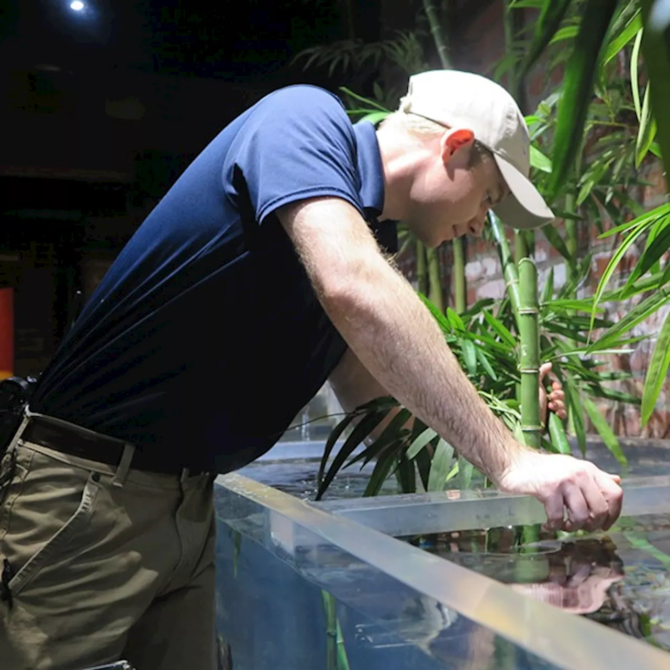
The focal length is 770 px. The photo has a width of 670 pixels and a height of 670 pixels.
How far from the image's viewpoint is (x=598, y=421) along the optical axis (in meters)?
1.47

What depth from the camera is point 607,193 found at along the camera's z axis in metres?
1.75

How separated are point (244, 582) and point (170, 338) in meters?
0.52

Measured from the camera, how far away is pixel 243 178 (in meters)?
0.80

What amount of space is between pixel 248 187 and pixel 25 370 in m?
2.04

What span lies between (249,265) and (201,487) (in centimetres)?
30

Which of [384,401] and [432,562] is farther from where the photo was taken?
[384,401]

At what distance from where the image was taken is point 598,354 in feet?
5.88

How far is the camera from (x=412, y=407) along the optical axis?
71 cm

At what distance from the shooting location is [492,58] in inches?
91.9

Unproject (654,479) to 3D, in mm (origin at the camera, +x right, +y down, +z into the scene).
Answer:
(417, 189, 1007)

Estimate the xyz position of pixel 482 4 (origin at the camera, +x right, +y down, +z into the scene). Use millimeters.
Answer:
(454, -1014, 2365)

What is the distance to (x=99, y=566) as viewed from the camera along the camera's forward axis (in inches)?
33.7

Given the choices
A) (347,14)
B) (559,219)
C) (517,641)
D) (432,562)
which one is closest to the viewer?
(517,641)

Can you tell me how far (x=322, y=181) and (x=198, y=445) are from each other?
1.17 ft

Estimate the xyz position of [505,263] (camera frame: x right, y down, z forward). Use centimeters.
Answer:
(35, -15, 158)

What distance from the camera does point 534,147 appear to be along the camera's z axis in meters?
1.55

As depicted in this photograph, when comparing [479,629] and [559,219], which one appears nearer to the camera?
[479,629]

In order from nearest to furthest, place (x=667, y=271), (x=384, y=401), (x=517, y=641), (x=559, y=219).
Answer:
(x=517, y=641), (x=667, y=271), (x=384, y=401), (x=559, y=219)

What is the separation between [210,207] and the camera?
32.8 inches

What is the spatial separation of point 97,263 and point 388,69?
49.9 inches

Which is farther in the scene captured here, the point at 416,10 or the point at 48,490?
the point at 416,10

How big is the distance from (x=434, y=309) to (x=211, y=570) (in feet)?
2.06
